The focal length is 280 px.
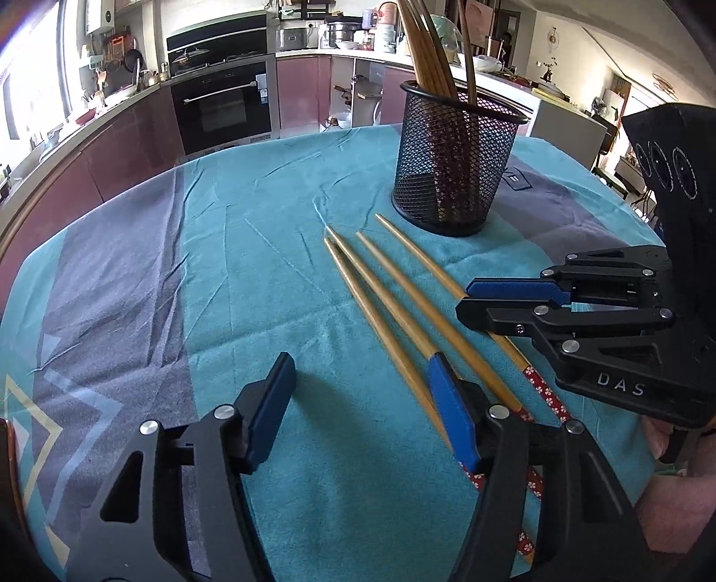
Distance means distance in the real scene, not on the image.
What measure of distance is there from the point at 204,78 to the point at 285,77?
64.6 centimetres

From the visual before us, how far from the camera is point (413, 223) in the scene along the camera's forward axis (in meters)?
0.20

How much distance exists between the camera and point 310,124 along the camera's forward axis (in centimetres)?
204.9

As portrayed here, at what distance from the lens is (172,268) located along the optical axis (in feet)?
0.52

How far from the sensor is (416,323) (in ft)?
0.46

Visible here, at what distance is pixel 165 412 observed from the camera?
10.0cm

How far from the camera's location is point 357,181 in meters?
0.23

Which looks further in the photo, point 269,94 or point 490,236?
point 269,94

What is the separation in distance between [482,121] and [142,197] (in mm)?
305

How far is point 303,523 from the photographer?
3.12 inches

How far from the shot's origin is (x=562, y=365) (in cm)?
7.9

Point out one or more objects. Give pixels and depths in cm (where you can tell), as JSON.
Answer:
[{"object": "black mesh holder", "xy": [457, 166]}, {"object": "oven", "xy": [224, 108], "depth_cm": 160.0}]

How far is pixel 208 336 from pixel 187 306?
28 mm

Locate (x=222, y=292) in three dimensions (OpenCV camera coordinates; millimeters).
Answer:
(-82, 2, 149)

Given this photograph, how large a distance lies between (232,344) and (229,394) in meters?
0.03

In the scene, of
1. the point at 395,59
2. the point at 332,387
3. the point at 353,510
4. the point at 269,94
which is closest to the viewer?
the point at 353,510

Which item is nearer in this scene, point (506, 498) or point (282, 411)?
point (506, 498)

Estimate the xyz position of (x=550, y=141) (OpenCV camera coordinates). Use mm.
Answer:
(549, -427, 573)
